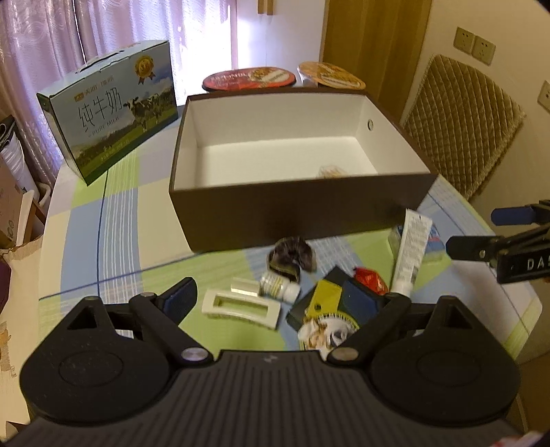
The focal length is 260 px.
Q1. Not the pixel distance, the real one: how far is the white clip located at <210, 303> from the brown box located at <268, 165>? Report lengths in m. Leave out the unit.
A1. 0.269

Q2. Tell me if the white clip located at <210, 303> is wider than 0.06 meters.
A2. no

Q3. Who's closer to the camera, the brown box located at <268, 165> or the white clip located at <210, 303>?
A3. white clip

